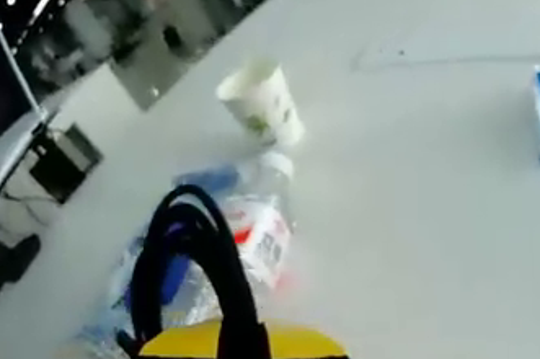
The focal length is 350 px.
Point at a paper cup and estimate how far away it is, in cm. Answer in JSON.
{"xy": [255, 92], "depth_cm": 30.9}
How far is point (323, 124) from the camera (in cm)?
35.2
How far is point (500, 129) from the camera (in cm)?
22.2
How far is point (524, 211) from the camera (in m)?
0.17
